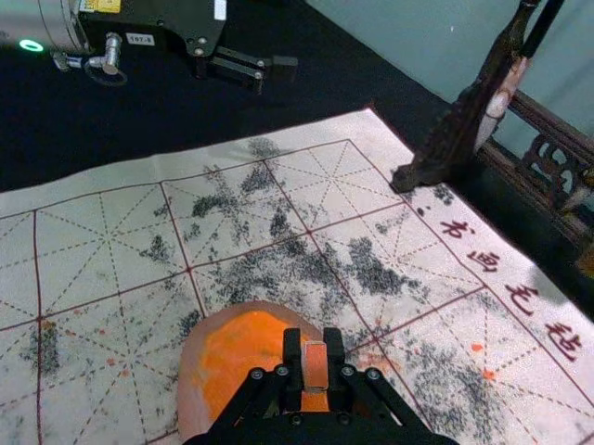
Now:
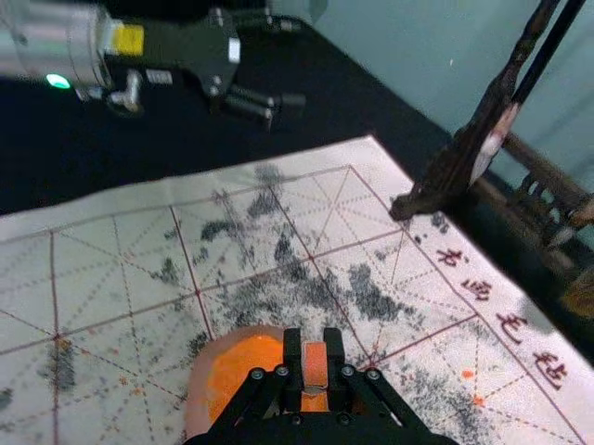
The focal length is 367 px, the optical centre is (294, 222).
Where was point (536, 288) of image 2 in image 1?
[547, 258]
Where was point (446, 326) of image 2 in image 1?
[453, 299]
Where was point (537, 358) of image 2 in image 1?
[550, 329]
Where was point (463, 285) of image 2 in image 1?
[470, 256]
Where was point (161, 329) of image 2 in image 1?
[151, 308]
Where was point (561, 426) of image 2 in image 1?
[577, 399]
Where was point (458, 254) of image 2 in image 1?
[464, 225]
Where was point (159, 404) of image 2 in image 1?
[149, 385]
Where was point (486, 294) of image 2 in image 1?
[494, 265]
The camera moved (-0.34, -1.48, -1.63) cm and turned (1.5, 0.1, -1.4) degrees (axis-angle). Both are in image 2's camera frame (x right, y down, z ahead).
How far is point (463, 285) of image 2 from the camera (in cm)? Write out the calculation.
Same point in image 1: (470, 256)
Lens distortion: small
With the camera's turn undone = (470, 256) rotated by (-1.5, -0.1, 1.4) degrees = (469, 270)
Disparity in y = 270 − 285 = -15 px
Pixels from centre = 270 − 222 = 48 px
Depth = (focal length × move down − pixels from centre × move ahead) / disparity = (367 × (-1.48) − 48 × (-1.63)) / (-15) = (-543.16 − (-78.24)) / (-15) = -464.92 / (-15) = 31.0 cm
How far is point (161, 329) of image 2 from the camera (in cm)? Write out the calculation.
Same point in image 1: (151, 308)
Lens distortion: small
With the camera's turn undone = (151, 308) rotated by (-1.5, -0.1, 1.4) degrees = (147, 315)
Disparity in x = 147 − 161 = -14 px
Pixels from centre = 147 − 294 = -147 px
Depth = (focal length × move right − pixels from centre × move ahead) / disparity = (367 × (-0.34) − (-147) × (-1.63)) / (-14) = (-124.78 − 239.61) / (-14) = -364.39 / (-14) = 26.0 cm
